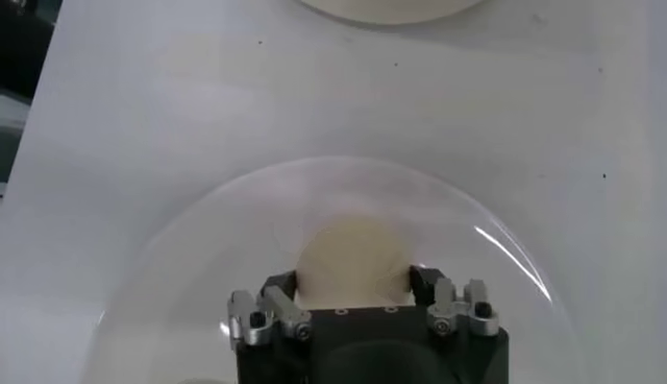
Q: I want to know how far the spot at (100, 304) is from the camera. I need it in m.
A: 0.230
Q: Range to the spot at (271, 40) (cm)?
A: 27.4
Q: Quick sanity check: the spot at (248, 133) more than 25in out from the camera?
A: no
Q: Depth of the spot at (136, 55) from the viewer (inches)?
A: 10.3
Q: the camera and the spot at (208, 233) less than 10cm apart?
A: no
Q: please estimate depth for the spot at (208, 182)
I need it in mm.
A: 250
